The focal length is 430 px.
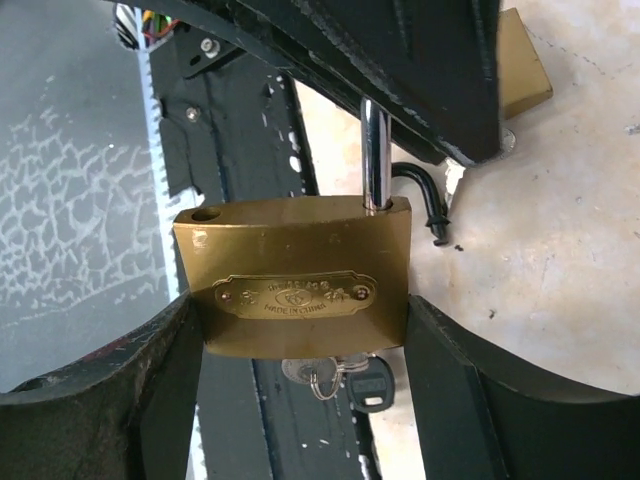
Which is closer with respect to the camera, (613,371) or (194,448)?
(613,371)

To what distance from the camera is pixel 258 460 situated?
0.877ft

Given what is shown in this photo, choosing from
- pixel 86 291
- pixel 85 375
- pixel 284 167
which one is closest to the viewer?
pixel 85 375

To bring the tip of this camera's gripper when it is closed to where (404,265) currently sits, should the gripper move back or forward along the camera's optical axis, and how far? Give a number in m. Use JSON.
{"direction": "back", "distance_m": 0.021}

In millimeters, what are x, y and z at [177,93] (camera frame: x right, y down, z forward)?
(-111, -115, 339)

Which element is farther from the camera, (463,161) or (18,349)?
(18,349)

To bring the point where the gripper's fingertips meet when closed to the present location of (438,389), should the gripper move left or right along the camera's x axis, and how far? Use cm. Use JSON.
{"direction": "right", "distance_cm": 3.1}

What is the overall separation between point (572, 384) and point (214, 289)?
0.09 metres

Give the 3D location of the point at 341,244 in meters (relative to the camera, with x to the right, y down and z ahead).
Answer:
(0.006, 0.001, 0.119)

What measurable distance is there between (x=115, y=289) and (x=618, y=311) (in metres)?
0.34

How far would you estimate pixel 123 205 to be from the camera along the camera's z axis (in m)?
0.35

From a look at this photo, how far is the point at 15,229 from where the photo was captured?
427 mm

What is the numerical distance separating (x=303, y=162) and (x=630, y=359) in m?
0.20

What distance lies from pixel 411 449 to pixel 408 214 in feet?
0.53

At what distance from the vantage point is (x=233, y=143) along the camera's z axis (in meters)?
0.31

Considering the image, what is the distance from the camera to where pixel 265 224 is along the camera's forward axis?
119mm

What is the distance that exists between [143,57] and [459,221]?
0.976 feet

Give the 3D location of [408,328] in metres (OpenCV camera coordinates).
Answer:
(0.028, 0.028, 0.137)

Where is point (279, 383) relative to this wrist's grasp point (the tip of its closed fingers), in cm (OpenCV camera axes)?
(-2.3, 6.8, 12.0)

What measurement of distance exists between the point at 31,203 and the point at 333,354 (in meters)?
0.41

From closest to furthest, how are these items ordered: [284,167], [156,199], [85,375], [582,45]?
1. [85,375]
2. [582,45]
3. [284,167]
4. [156,199]

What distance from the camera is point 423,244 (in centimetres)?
23.8

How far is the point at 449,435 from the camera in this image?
0.10 m

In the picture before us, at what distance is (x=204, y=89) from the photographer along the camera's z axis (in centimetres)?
32.5

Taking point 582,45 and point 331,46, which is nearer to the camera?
point 331,46

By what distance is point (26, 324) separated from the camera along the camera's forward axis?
401 mm

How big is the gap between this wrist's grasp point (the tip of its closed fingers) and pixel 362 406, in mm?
105
